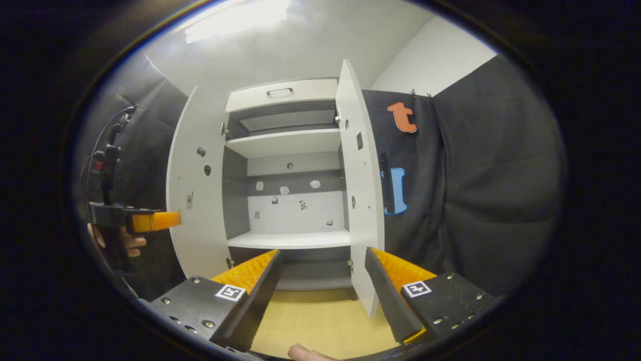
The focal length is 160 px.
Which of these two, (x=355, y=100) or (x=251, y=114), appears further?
(x=251, y=114)

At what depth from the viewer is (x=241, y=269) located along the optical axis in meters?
0.101

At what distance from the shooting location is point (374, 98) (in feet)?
2.436

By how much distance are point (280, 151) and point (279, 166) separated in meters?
0.085

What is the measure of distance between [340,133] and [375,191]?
0.989ft

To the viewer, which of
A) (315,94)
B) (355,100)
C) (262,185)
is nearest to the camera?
(355,100)

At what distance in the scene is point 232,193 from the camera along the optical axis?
535mm

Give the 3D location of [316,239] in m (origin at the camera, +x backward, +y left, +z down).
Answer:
(-0.510, 0.016, 0.210)

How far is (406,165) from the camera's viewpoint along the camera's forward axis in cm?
70.5

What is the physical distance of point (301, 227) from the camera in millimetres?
667

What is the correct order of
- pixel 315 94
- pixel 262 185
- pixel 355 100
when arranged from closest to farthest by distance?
pixel 355 100, pixel 315 94, pixel 262 185

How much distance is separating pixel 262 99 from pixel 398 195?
2.403 ft

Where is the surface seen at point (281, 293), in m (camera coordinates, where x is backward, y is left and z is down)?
(-0.495, 0.161, 0.499)

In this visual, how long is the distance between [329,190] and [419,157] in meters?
0.515

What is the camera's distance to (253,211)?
65.4 centimetres

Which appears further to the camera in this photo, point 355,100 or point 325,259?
point 325,259

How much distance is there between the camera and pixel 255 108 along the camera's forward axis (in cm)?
47.7

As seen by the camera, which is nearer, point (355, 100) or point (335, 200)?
point (355, 100)

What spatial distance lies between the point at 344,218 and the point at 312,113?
19.94 inches

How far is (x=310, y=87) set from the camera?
0.488 metres

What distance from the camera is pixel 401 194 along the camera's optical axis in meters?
0.685

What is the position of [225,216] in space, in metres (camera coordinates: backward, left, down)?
(-0.474, 0.332, 0.125)

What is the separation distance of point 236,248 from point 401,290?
57.6cm
